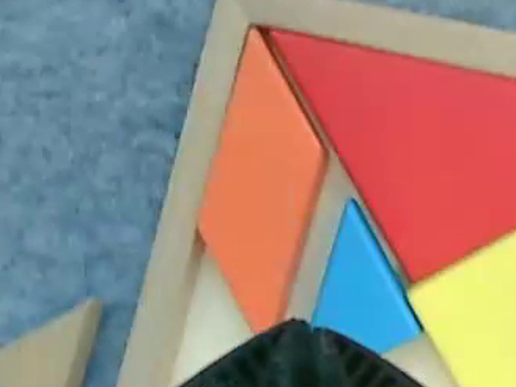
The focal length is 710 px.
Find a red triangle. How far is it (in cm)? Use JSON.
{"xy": [464, 153], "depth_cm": 15.2}
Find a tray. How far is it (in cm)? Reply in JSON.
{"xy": [464, 33], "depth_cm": 15.4}
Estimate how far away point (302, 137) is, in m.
0.16
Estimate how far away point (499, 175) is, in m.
0.15
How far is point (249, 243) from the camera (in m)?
0.16
